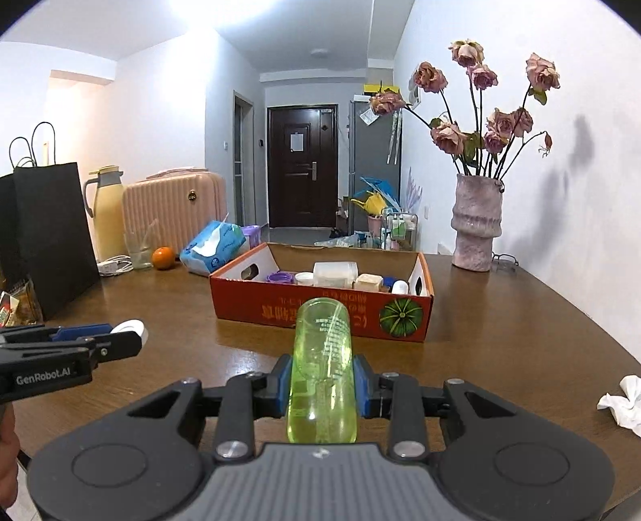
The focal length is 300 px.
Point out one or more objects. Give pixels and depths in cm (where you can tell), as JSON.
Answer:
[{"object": "clear green bottle", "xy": [322, 370]}, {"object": "crumpled tissue", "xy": [623, 402]}, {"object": "black bag", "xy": [47, 237]}, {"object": "lid", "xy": [129, 328]}, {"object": "box", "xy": [267, 307], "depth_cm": 43.0}]

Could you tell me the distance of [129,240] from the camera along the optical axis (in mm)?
721

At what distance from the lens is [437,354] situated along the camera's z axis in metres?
0.364

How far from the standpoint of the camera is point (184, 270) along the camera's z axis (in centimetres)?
70.0

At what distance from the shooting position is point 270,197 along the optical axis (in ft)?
16.840

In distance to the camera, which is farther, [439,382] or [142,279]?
[142,279]

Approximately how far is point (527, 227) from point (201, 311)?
0.874 m

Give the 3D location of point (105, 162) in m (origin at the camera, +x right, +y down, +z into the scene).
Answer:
(-2.582, -1.263, 2.811)

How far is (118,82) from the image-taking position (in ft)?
8.359

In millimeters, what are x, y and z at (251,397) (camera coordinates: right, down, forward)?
(-21, 41, 82)

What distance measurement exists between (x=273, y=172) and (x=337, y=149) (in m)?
1.163

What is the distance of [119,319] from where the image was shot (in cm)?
44.8

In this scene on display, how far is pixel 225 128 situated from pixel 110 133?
1.459 m

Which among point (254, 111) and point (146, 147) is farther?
point (254, 111)

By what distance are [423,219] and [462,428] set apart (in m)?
2.195

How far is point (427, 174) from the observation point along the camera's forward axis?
6.583 feet

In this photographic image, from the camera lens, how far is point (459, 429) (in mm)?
62

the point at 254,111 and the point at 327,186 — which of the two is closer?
the point at 254,111
